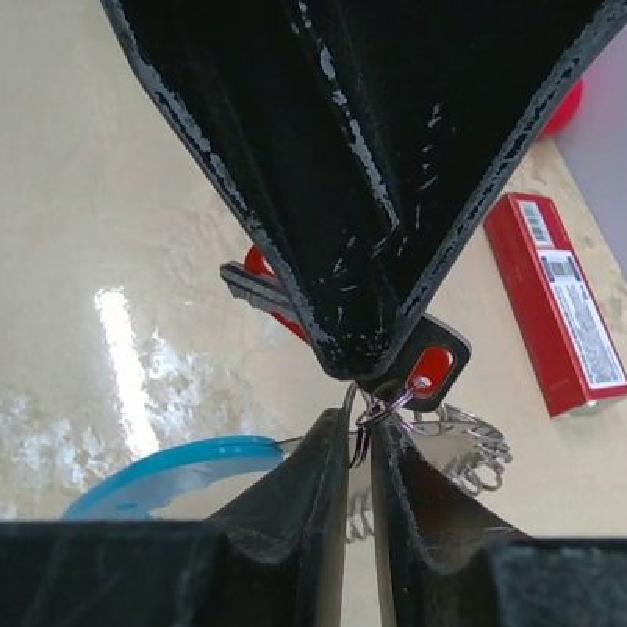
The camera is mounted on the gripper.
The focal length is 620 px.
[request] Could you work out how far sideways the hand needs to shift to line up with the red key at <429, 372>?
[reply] right 1.5 cm
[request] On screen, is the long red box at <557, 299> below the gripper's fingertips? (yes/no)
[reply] no
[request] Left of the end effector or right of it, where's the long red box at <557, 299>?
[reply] right
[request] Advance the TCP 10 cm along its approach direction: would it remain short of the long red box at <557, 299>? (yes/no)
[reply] yes
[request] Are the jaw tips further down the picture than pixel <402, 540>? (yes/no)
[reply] no
